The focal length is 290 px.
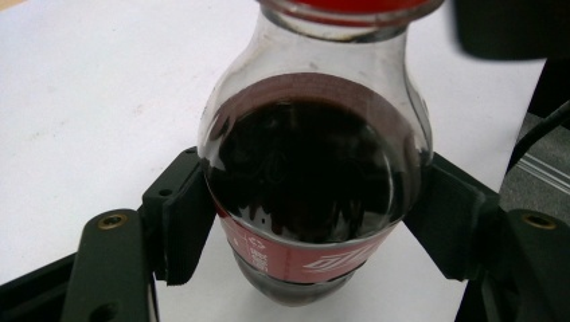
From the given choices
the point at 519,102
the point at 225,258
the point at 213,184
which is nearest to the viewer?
the point at 213,184

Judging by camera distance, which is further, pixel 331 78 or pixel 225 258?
pixel 225 258

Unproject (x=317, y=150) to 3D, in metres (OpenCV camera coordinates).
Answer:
(0.007, -0.002, 0.065)

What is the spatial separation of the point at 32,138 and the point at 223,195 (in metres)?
0.23

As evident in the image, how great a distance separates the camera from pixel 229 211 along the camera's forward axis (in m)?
0.08

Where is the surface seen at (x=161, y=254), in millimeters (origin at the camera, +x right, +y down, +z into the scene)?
(-32, 24, 75)

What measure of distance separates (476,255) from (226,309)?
0.14 metres

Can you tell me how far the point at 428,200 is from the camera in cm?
9.1

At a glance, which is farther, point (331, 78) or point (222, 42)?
point (222, 42)

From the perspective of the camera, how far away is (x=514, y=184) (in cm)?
96.7

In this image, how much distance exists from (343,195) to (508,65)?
0.35m

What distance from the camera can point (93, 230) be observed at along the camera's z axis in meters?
0.07

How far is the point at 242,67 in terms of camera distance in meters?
0.07

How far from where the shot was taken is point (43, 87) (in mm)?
253

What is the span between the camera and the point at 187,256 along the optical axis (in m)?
0.08

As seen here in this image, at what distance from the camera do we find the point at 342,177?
6.6 cm

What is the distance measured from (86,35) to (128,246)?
0.32m
